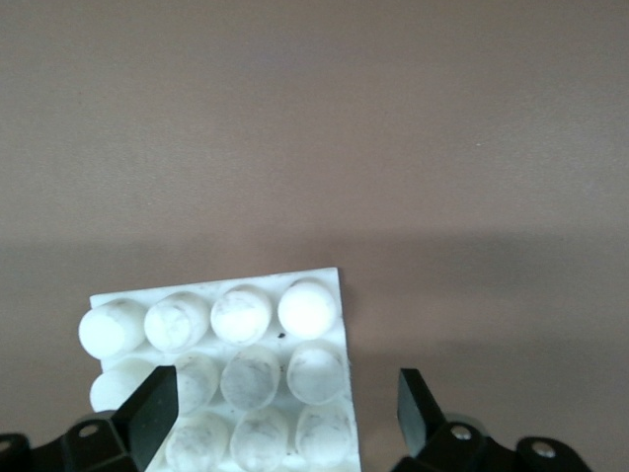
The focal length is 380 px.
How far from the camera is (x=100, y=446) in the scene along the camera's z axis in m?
0.099

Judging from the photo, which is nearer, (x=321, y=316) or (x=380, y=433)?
(x=321, y=316)

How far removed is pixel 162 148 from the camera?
194 mm

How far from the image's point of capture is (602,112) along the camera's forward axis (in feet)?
0.610

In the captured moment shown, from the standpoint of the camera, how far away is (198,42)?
0.190 m

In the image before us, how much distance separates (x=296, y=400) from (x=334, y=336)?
0.042m

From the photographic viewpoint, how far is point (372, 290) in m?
0.196

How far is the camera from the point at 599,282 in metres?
0.191

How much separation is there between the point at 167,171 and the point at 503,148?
16.9cm

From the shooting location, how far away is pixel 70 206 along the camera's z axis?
0.198 m

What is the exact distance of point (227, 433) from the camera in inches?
7.94

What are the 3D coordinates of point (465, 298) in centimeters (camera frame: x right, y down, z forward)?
(7.7, 3.2, 19.4)

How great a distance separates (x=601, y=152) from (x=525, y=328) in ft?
0.313

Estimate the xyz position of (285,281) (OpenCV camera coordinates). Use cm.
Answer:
(-1.5, 2.3, 19.5)

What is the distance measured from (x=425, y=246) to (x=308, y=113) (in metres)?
0.089

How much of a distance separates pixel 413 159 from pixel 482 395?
0.418 ft

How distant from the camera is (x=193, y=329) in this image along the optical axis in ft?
0.600

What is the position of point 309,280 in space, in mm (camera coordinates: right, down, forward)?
(-2, 22, 189)

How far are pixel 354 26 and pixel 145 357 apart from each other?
0.200 meters
